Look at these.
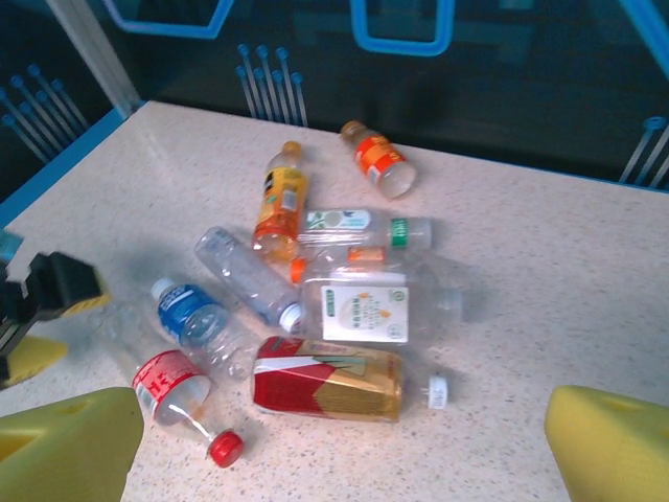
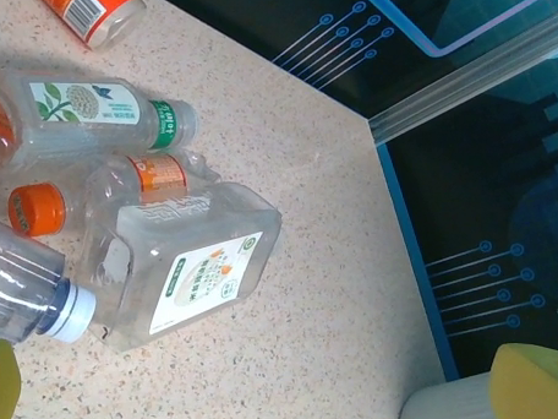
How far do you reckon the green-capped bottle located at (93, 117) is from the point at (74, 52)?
As the crow flies, the green-capped bottle located at (93, 117) to the point at (74, 52) is 12.3cm.

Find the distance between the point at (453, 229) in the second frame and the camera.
The point at (453, 229) in the second frame has a depth from the camera of 76.5cm.

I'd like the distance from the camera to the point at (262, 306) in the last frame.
The point at (262, 306) in the last frame has a depth from the camera of 43.7cm.

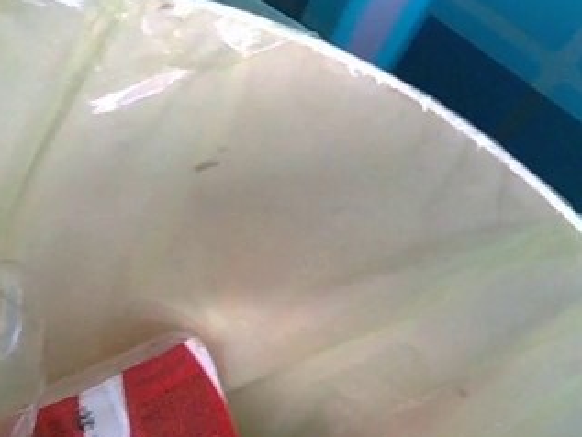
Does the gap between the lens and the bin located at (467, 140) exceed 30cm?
nope

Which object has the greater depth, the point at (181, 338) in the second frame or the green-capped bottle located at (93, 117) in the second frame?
Ranking the point at (181, 338) in the second frame and the green-capped bottle located at (93, 117) in the second frame by depth, the farther comes out as the point at (181, 338) in the second frame.

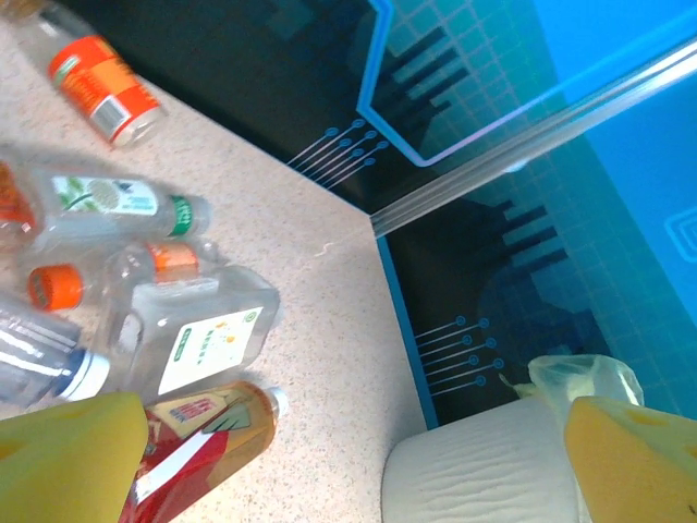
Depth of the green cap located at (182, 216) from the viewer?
The camera sees the green cap located at (182, 216) at a depth of 38.2cm.

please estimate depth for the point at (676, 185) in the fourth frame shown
The depth at the point at (676, 185) in the fourth frame shown is 63.1cm.

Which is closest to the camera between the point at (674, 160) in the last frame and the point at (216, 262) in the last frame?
From the camera's viewpoint, the closer of the point at (674, 160) in the last frame and the point at (216, 262) in the last frame is the point at (216, 262) in the last frame.

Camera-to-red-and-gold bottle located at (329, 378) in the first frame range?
From the lens, the red-and-gold bottle located at (329, 378) in the first frame is about 37.2cm away.

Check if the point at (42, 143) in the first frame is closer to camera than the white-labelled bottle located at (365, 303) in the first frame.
nope

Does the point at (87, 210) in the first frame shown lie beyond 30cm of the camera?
yep

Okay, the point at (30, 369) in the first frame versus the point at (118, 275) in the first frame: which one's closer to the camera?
When the point at (30, 369) in the first frame and the point at (118, 275) in the first frame are compared by distance to the camera, the closer is the point at (30, 369) in the first frame.

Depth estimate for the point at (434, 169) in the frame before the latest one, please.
The point at (434, 169) in the frame before the latest one appears at a camera distance of 15.4cm.

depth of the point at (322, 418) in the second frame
Looking through the camera, the point at (322, 418) in the second frame is about 44.2cm away.

